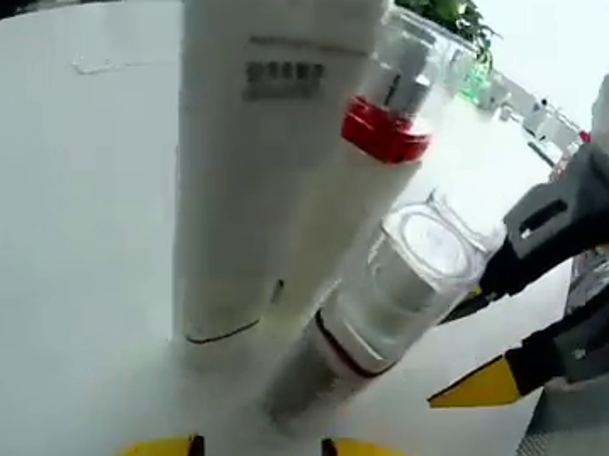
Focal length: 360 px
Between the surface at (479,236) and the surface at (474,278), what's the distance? 18 mm
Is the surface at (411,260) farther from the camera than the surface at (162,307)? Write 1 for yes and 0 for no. 0
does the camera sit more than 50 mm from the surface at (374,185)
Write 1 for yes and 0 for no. 1
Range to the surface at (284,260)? 130 mm
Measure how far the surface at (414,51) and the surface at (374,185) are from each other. 48 mm
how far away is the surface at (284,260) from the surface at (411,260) 59 mm
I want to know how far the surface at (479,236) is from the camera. 96 mm
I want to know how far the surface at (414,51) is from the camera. 102 mm
